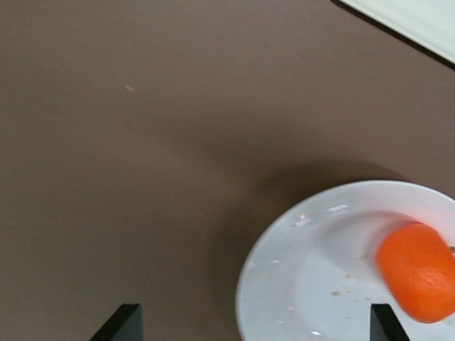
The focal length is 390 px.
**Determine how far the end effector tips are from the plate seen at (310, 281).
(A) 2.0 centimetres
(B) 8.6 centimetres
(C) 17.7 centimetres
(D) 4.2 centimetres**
C

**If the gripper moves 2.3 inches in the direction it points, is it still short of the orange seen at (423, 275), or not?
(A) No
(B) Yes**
B

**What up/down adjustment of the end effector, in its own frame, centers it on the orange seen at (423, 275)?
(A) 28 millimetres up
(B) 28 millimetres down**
B

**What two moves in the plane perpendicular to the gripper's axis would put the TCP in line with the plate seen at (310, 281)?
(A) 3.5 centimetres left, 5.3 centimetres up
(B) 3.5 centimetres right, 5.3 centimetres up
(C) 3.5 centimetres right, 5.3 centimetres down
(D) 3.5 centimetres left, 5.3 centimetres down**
C

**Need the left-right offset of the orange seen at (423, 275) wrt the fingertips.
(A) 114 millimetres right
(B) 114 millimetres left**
A

